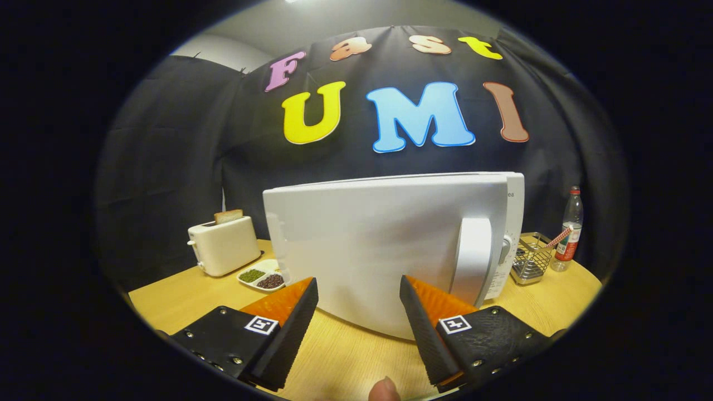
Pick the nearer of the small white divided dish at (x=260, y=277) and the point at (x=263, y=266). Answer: the small white divided dish at (x=260, y=277)
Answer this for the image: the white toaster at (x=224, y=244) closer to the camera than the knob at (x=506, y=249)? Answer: nope
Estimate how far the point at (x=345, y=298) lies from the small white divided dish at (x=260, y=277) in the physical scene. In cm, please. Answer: 30.3 cm
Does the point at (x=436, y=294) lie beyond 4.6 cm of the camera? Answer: yep
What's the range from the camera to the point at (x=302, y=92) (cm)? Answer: 63.5 cm
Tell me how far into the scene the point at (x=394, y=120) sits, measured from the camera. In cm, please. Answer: 53.7 cm
